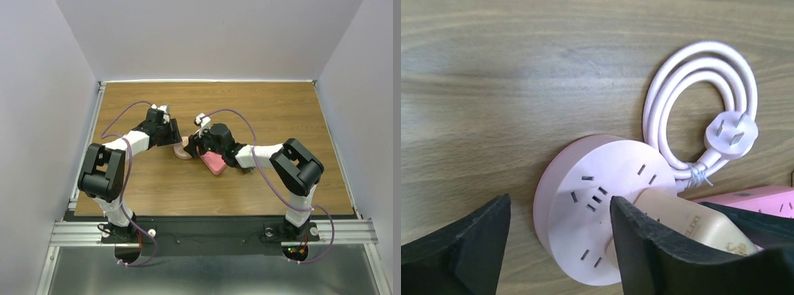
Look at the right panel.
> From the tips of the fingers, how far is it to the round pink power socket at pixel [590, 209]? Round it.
3 cm
